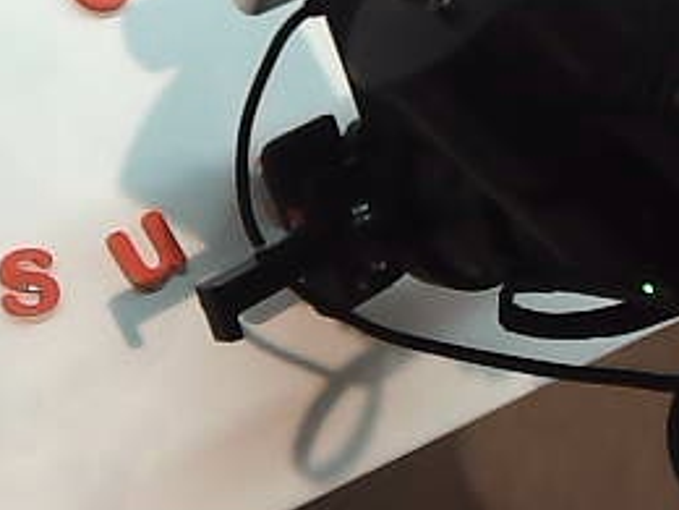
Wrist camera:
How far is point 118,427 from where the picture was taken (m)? 0.421 m
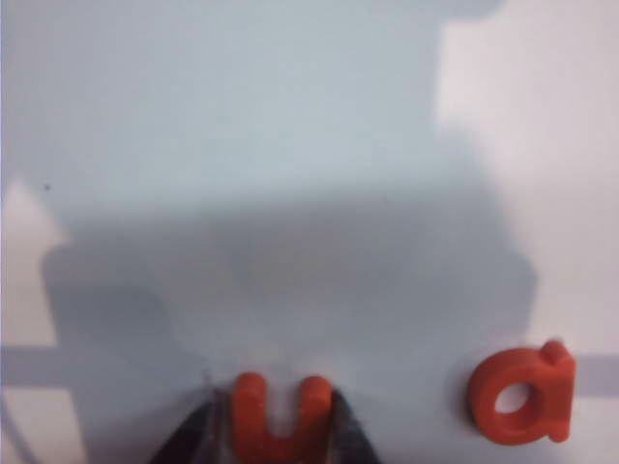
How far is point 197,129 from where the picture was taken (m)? 0.081 m
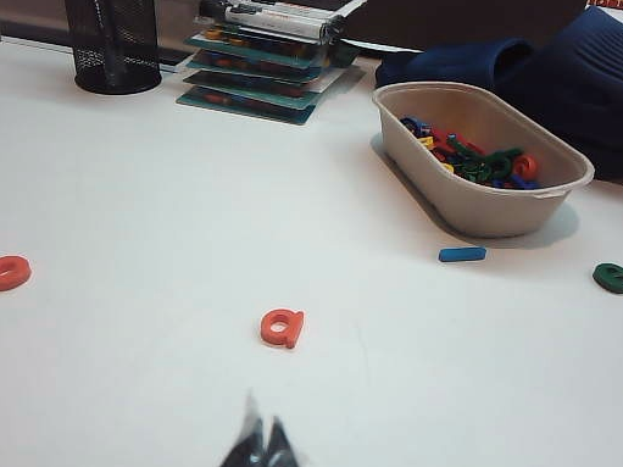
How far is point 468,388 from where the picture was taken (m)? 0.279 m
